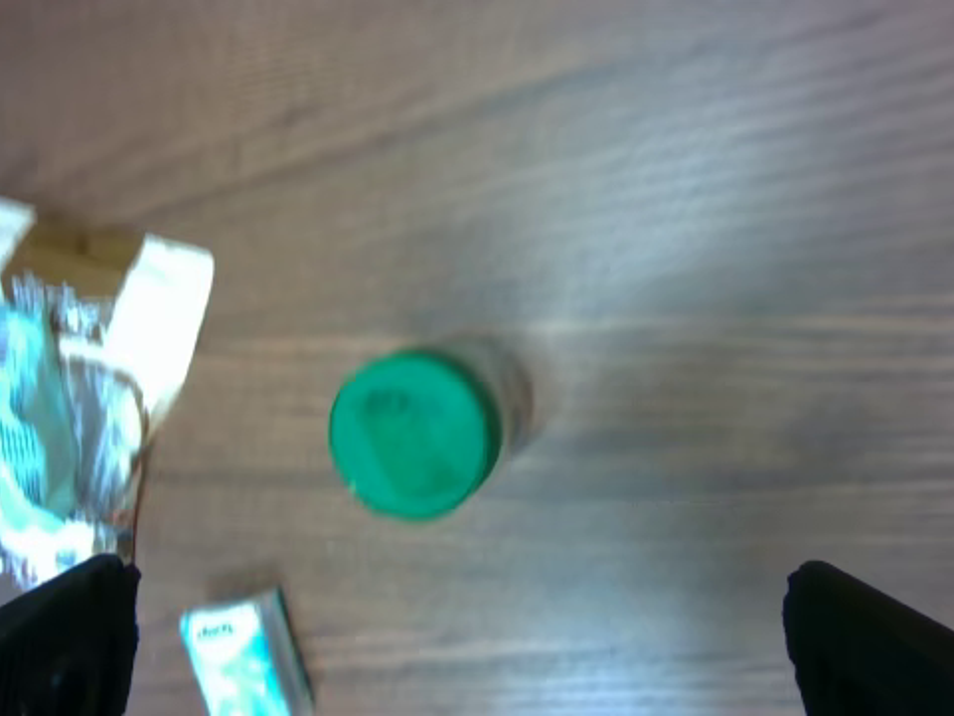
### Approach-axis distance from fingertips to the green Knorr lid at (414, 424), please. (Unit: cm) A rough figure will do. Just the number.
14

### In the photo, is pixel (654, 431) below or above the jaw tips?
above

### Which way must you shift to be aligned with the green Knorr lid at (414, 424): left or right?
left

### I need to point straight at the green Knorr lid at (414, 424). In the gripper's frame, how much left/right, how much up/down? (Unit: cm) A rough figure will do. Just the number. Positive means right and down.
[-2, 5]

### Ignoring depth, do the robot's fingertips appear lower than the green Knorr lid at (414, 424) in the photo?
yes

